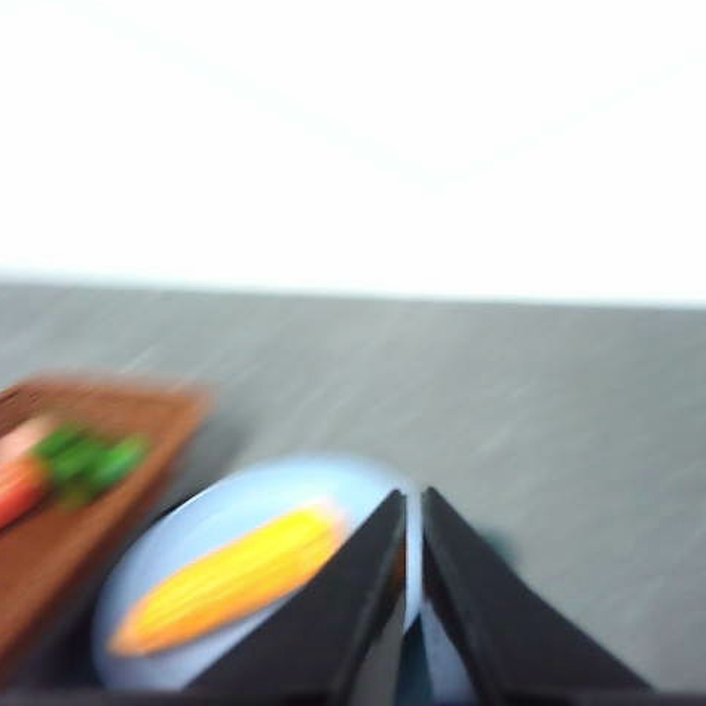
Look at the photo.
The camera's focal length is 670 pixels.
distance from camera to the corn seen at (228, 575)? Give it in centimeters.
40.7 cm
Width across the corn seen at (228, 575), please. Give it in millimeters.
42 mm
